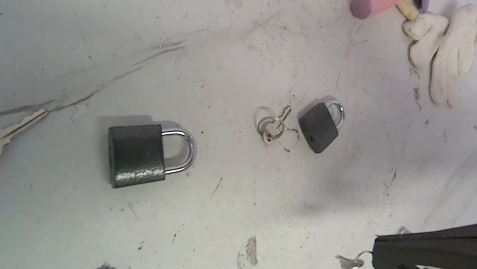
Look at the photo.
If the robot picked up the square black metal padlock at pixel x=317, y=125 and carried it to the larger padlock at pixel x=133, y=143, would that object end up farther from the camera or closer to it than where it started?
closer
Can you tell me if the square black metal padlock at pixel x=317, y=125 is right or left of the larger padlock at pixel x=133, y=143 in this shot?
right
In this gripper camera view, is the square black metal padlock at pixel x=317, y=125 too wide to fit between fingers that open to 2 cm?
yes
